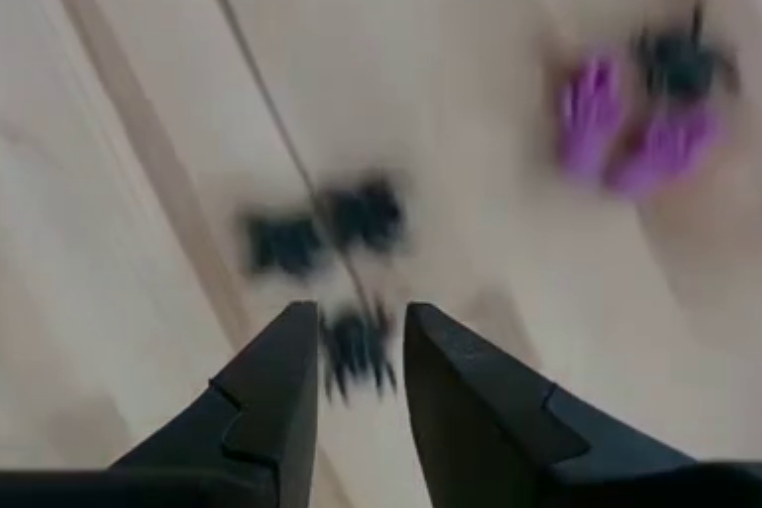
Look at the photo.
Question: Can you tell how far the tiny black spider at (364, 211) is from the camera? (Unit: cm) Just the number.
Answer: 19.6

